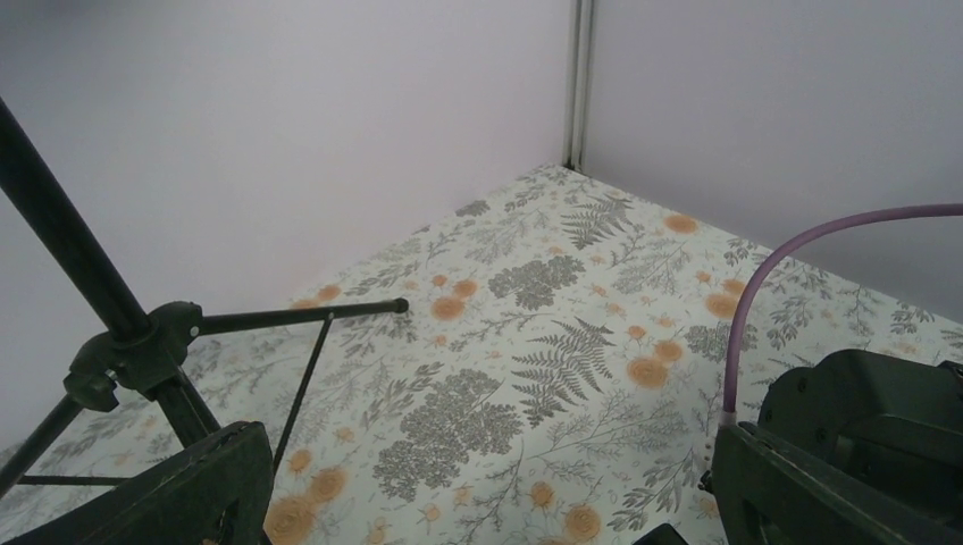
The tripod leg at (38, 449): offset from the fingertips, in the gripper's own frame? left 287 millimeters, then down 161 millimeters, then forward 157 millimeters
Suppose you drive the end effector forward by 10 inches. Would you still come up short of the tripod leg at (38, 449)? no
